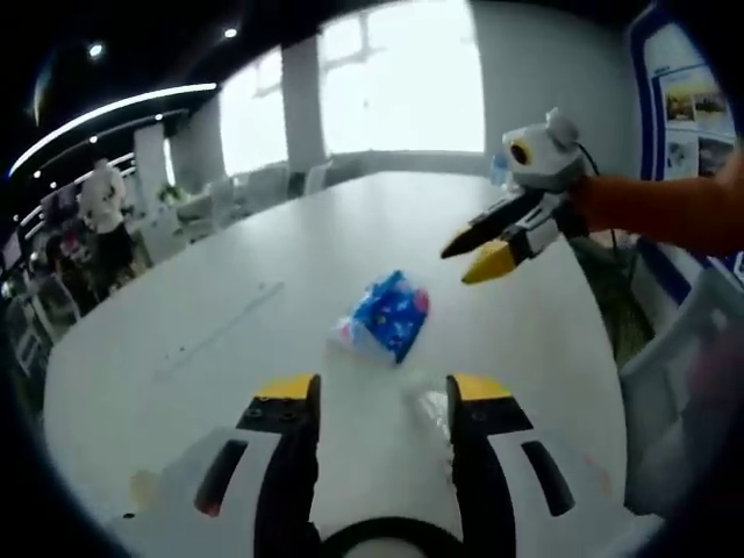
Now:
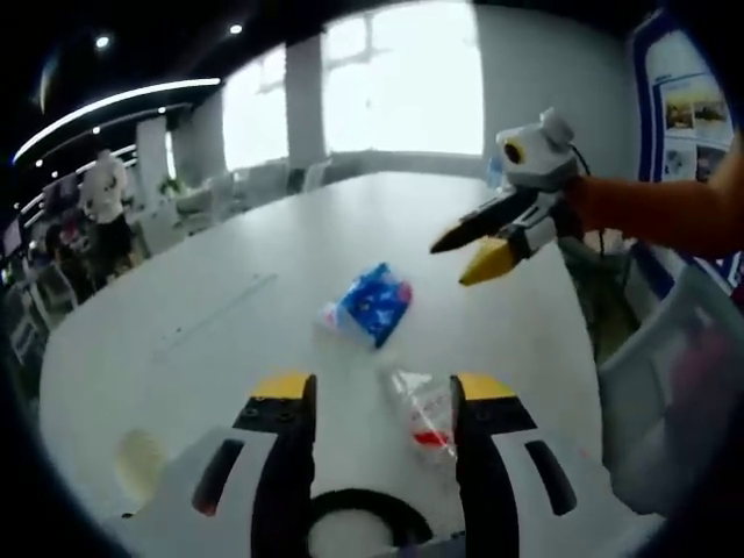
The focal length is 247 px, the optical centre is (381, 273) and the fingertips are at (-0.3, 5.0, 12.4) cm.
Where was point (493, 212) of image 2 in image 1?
[502, 214]
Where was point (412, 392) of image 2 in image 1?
[443, 417]
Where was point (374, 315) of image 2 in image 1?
[392, 328]
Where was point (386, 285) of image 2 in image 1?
[402, 294]
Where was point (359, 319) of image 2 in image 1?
[377, 333]
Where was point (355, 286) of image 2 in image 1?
[369, 296]
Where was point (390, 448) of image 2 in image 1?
[420, 473]
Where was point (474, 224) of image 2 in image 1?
[484, 227]
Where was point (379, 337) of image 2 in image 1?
[399, 352]
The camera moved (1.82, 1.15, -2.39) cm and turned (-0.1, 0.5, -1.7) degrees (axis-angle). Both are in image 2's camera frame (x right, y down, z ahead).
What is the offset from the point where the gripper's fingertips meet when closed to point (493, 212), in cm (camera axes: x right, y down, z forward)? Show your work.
In image 1: (502, 214)
Lens distortion: too large to triangulate
Estimated depth ≈ 25.2 cm
Right of the camera ≈ 12.5 cm
Down from the camera ≈ -6.9 cm
From the fingertips = (right, down, depth) - fingertips = (12.5, -6.9, 25.2) - (-0.3, 5.0, 12.4) = (12.8, -11.9, 12.8) cm
Between the fingers? no
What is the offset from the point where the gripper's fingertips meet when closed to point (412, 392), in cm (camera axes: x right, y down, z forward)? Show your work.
In image 1: (443, 417)
Lens distortion: too large to triangulate
Estimated depth ≈ 18.3 cm
Right of the camera ≈ 2.4 cm
Down from the camera ≈ 9.6 cm
From the fingertips = (right, down, depth) - fingertips = (2.4, 9.6, 18.3) - (-0.3, 5.0, 12.4) = (2.7, 4.6, 5.9) cm
Between the fingers? no
